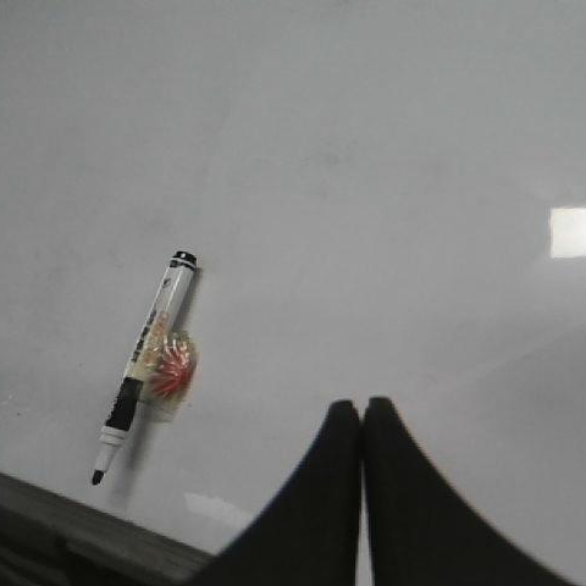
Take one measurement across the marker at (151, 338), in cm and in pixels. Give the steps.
Real span ≈ 14.4 cm
Edge pixels: (93, 483), (187, 253)
Span in the image = √((187 − 93)² + (483 − 253)²) = 248 px
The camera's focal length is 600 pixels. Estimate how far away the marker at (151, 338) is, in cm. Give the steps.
Depth = focal length × real span ÷ span in the image = 600 × 14.4 ÷ 248 = 34.8 cm
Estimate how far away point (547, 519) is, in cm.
26.3
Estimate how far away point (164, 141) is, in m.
0.445
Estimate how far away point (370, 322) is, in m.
0.325
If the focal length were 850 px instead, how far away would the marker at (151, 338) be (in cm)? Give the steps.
Depth = focal length × real span ÷ span in the image = 850 × 14.4 ÷ 248 = 49.4 cm
